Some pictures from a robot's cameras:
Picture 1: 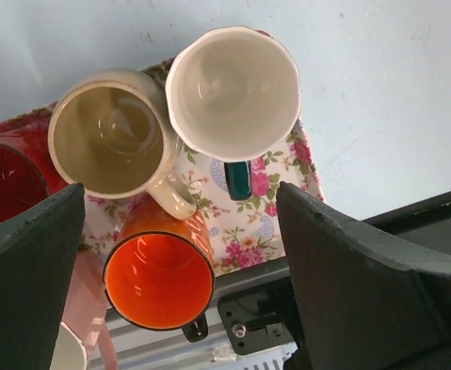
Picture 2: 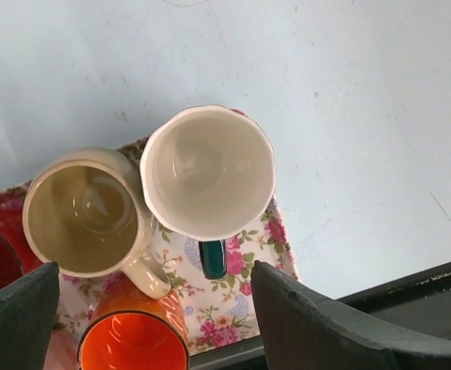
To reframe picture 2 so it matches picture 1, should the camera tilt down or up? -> Down.
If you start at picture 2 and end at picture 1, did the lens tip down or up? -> Down.
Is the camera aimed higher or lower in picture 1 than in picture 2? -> Lower.
